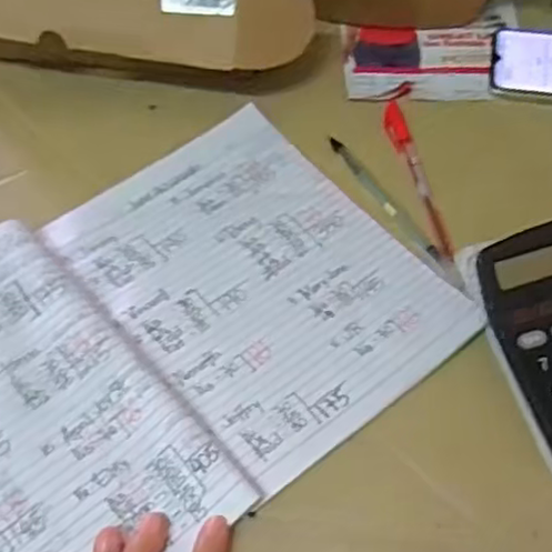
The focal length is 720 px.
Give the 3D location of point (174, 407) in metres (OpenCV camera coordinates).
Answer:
(-0.058, 0.077, 0.412)

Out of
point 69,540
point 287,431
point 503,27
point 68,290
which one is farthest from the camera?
point 503,27

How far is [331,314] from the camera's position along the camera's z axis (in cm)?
46.2

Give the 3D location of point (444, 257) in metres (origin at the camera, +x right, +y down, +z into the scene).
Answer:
(0.113, -0.010, 0.482)

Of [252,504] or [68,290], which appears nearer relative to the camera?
[252,504]

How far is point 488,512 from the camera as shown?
383 mm

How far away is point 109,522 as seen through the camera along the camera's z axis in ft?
1.257

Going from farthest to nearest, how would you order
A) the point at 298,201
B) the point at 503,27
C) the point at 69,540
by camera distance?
the point at 503,27
the point at 298,201
the point at 69,540

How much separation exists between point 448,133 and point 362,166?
0.087m

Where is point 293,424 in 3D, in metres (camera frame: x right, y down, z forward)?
(0.011, 0.089, 0.418)

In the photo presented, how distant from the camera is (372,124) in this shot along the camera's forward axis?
1.822ft

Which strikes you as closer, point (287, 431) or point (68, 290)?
point (287, 431)

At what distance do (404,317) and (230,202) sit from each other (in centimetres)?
15.0

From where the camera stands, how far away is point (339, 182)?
524mm

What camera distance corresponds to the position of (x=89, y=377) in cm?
42.5

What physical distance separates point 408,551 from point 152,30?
0.390 m

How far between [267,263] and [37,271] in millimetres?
146

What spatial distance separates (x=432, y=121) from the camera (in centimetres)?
57.3

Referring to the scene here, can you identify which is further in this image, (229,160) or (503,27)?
(503,27)

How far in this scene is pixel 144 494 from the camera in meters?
0.391

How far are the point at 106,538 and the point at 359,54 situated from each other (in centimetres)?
42.1

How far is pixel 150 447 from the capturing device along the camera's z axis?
1.322ft

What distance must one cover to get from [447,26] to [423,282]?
266 mm
